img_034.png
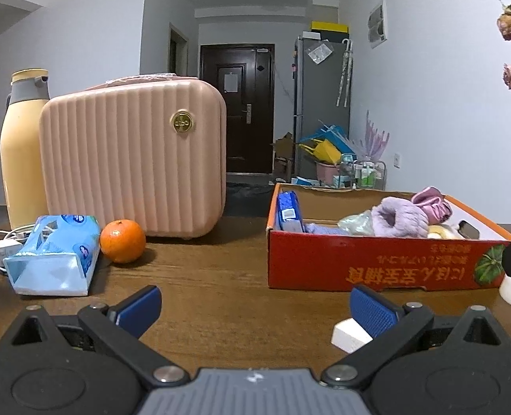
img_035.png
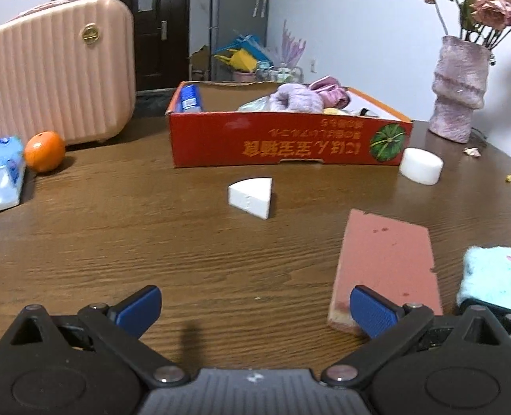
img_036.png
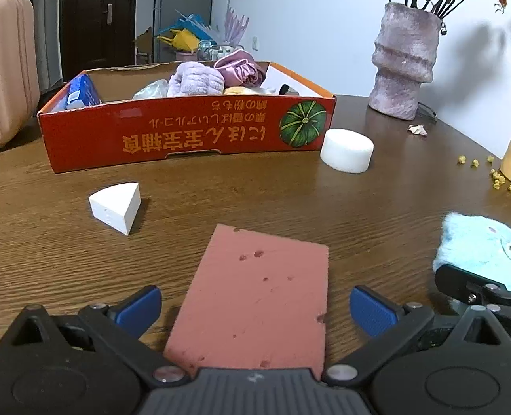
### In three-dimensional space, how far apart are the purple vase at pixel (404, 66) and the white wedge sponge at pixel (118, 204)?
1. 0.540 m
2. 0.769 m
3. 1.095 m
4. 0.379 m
1

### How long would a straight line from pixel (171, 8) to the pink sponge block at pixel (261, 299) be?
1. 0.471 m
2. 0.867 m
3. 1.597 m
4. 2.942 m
4

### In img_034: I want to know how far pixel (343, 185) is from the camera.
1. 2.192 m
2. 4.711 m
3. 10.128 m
1

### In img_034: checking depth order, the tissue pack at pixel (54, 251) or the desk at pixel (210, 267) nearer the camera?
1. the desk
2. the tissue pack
2

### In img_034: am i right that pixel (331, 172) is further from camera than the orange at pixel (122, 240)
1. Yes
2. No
1

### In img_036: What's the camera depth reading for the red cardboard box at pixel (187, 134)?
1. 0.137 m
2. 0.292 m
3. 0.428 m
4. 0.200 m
2

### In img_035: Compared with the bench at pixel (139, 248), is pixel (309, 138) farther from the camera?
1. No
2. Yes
2

